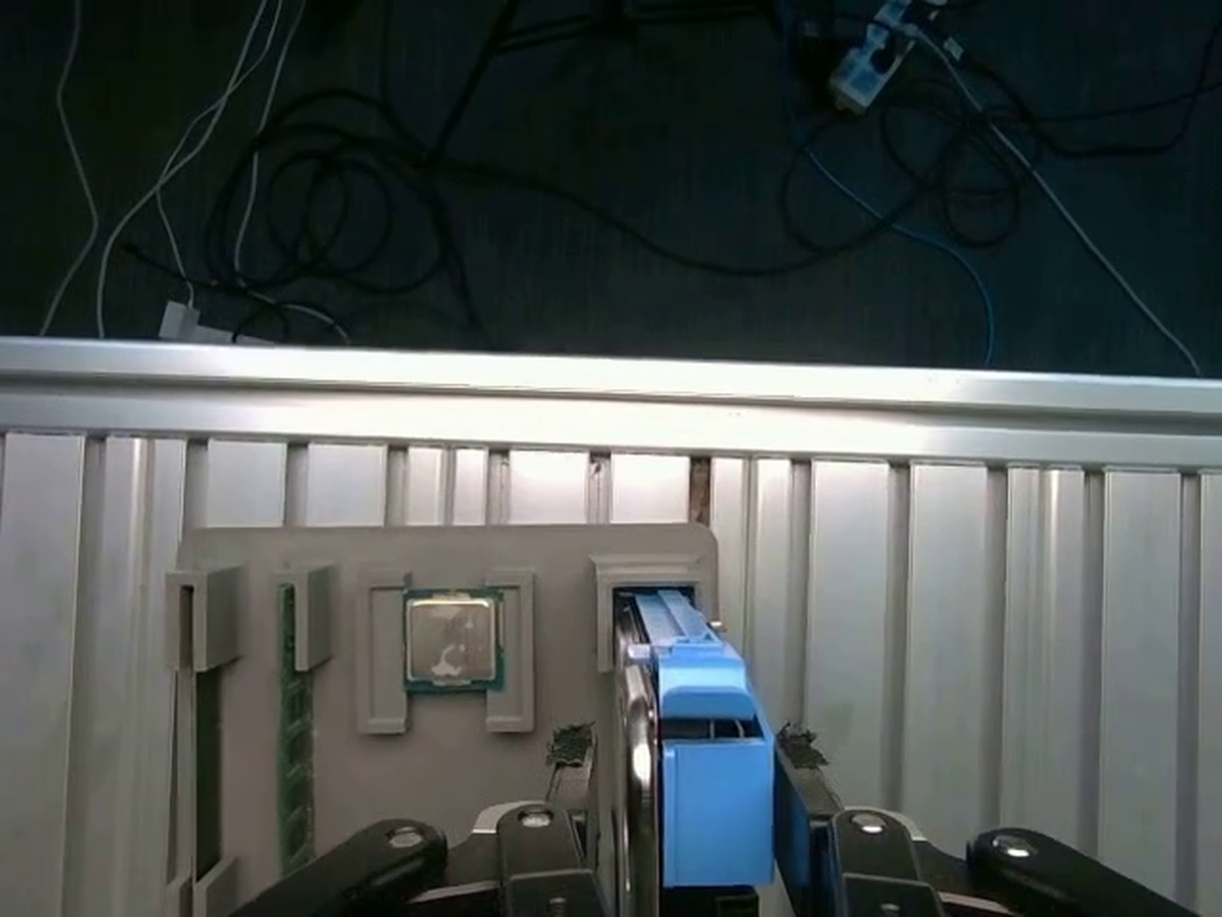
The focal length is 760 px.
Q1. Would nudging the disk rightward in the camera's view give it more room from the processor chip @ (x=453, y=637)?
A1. yes

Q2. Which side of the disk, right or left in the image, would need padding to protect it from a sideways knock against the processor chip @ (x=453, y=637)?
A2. left

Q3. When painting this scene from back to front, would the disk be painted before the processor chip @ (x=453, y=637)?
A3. no

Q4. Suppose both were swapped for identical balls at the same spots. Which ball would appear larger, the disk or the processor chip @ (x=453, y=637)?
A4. the disk

